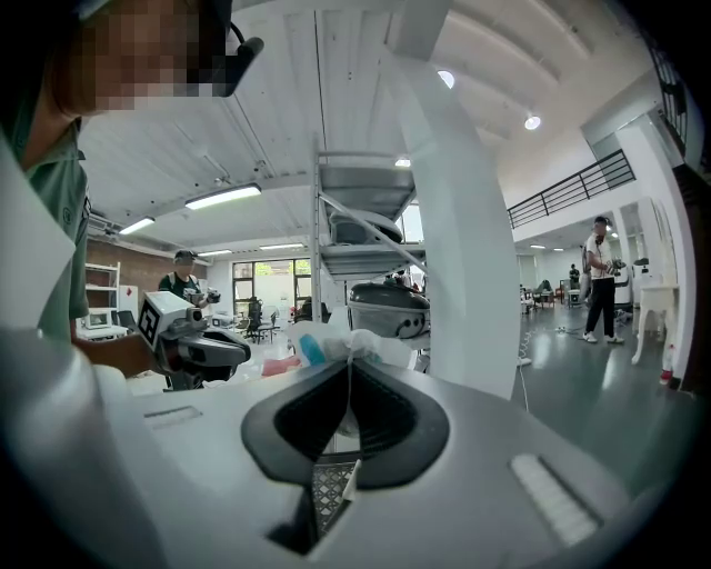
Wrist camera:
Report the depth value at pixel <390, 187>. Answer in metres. 0.945 metres
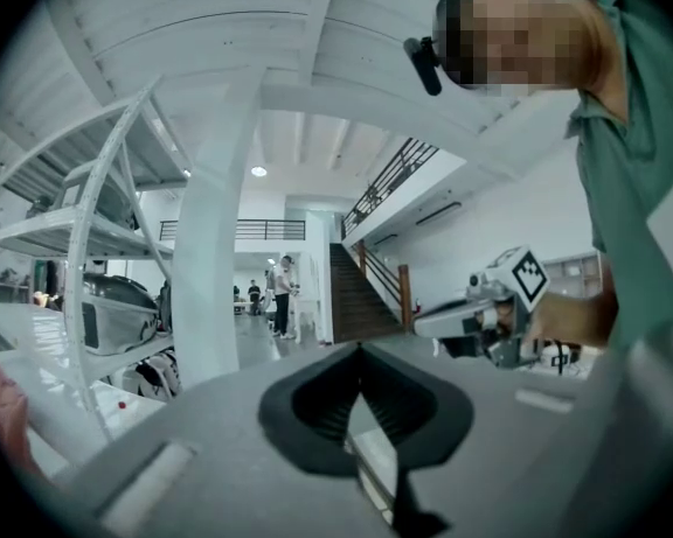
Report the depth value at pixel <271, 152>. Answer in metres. 5.607 metres
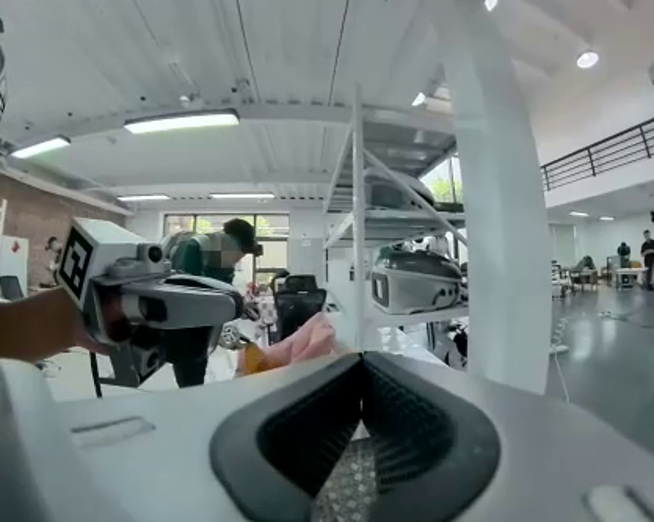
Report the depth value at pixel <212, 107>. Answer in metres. 2.230 metres
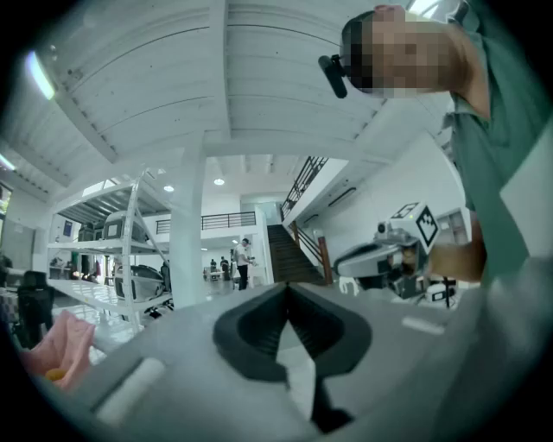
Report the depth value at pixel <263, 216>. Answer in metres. 3.386 metres
